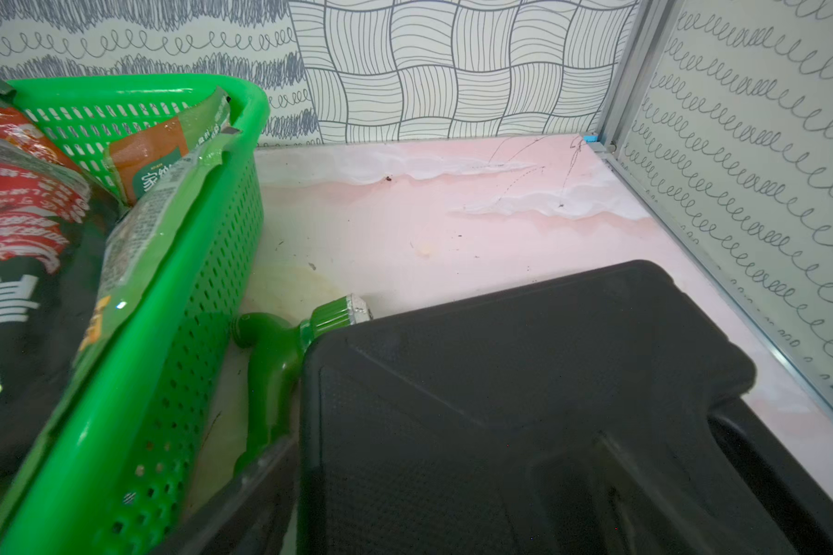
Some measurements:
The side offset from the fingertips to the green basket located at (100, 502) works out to 8.0 cm left.
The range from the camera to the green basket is 7.3 cm.
